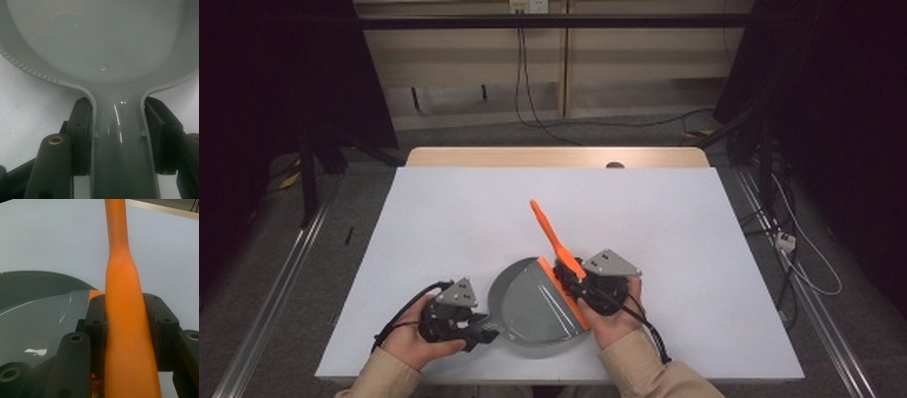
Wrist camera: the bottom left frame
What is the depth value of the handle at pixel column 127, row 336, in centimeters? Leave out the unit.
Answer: 8.0
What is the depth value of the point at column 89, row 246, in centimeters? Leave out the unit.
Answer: 27.1
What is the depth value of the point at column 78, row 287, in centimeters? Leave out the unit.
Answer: 20.4
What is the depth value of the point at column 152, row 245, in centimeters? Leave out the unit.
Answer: 26.8
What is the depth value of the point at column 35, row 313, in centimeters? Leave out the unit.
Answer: 18.3
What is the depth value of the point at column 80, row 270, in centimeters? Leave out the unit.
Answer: 23.0
